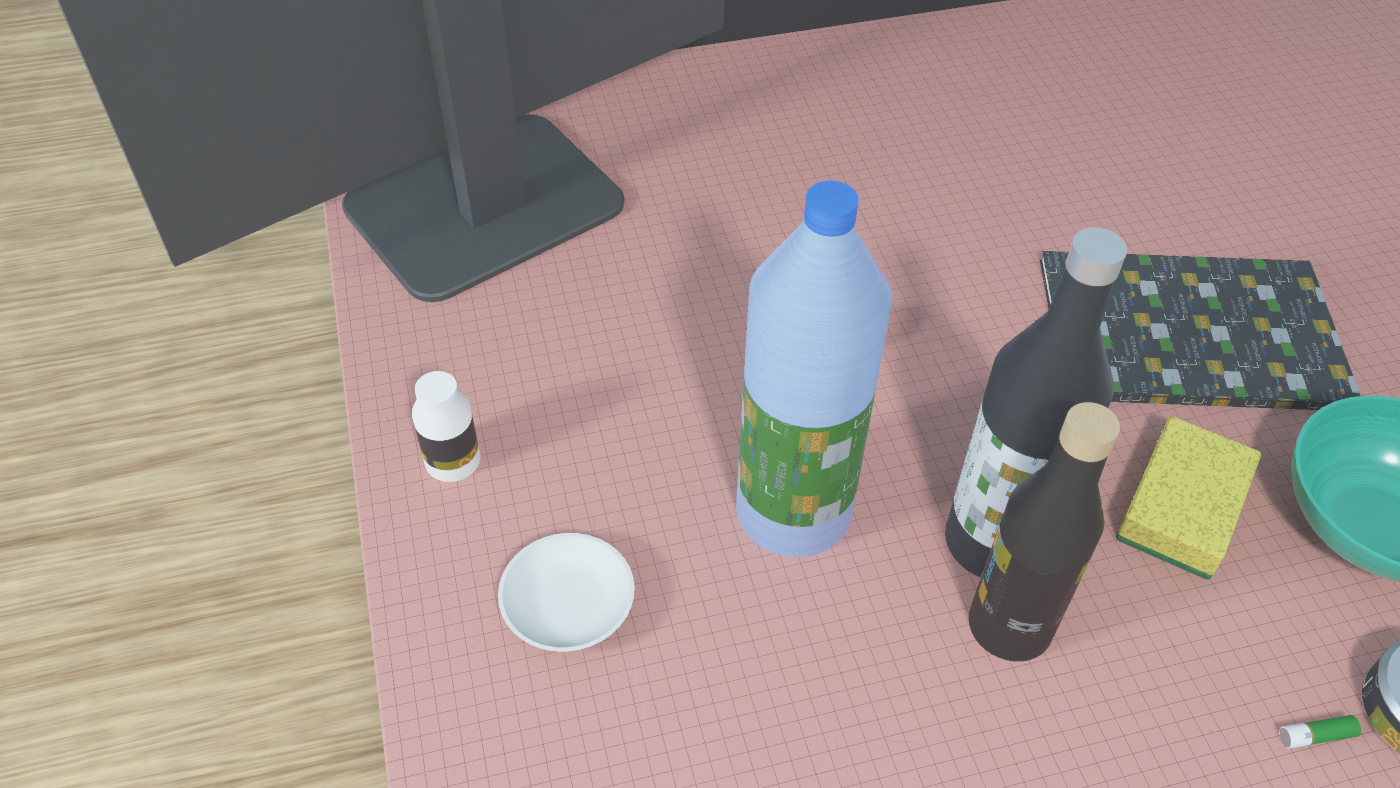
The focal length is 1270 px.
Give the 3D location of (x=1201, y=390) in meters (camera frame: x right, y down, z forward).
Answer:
(0.405, -0.003, 1.022)

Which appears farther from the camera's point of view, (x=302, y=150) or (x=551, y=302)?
(x=551, y=302)

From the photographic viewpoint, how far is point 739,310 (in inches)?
42.81

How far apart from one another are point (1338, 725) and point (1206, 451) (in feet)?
0.710

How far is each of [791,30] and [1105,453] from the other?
76.1 cm

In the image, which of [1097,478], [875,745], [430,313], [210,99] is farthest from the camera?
[430,313]

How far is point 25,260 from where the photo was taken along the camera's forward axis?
2.008 metres

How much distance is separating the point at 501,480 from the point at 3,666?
3.153ft

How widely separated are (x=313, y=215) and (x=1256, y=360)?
1.532 m

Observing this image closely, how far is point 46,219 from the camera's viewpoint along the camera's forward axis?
6.786ft

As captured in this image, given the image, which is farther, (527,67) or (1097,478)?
(527,67)

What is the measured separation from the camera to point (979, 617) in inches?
34.36

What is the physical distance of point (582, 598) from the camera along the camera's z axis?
90.2 cm

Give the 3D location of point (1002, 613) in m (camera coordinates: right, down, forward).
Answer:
(0.201, 0.146, 0.843)

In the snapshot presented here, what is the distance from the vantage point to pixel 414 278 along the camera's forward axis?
43.03 inches

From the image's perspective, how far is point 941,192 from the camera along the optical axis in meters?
1.186

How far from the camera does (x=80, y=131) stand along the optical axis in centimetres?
221.0
